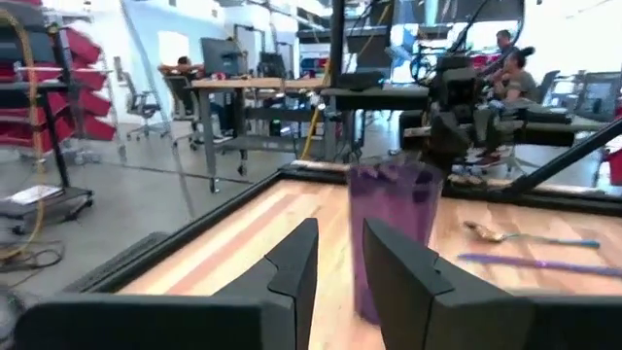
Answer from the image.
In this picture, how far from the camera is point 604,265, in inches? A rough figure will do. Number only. 17
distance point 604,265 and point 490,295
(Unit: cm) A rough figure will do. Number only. 53
